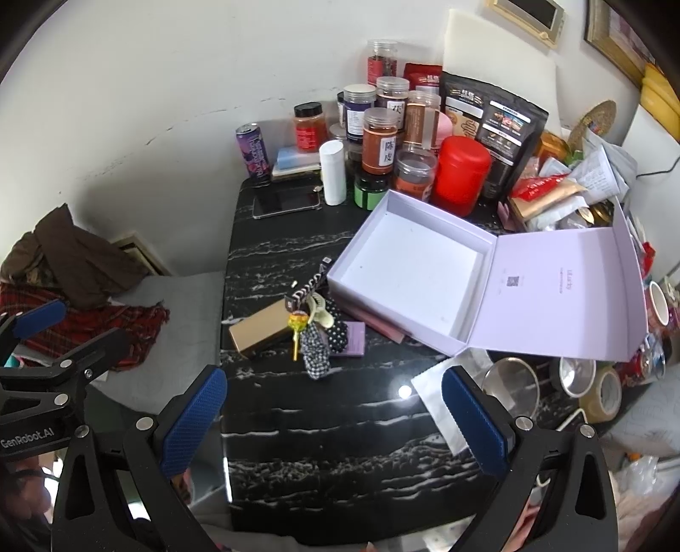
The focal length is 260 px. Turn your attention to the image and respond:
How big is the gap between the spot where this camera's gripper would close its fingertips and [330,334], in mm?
226

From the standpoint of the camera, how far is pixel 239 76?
0.378 meters

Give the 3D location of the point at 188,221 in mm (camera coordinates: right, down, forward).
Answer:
(-454, -212, 705)

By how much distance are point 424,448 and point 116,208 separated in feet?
3.214

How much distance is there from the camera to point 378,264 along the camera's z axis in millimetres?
441

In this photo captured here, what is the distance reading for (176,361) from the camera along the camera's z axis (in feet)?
2.170

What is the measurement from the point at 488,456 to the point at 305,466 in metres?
0.314

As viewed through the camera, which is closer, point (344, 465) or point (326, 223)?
point (344, 465)

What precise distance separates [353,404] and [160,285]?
0.800 meters

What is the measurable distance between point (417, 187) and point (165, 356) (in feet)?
2.680

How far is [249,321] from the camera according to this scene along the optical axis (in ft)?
1.202

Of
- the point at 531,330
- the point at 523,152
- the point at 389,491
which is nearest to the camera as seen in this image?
the point at 531,330

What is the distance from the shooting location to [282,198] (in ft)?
1.767

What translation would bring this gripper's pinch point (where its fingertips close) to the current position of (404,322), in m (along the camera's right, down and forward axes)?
(0.095, 0.008, 0.223)

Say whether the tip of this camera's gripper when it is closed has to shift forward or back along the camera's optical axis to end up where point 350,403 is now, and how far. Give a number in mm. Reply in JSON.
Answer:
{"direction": "forward", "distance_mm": 211}

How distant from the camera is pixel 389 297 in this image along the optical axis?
412mm

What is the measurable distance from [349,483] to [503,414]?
0.308 meters

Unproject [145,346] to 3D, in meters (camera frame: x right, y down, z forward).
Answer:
(-0.612, 0.183, 0.670)

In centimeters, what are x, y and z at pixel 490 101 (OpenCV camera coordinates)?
(29.9, -36.3, 33.9)

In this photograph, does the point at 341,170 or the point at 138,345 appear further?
the point at 138,345

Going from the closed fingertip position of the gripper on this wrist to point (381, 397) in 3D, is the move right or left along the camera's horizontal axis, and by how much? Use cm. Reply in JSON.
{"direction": "right", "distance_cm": 6.5}

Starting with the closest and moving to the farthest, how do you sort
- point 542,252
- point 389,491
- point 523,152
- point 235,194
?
1. point 389,491
2. point 542,252
3. point 523,152
4. point 235,194

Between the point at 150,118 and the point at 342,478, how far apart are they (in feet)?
2.614

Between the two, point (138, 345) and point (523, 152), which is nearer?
point (523, 152)

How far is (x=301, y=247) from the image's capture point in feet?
1.560

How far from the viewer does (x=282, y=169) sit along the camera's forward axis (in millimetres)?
550

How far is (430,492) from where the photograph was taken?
26.5 centimetres
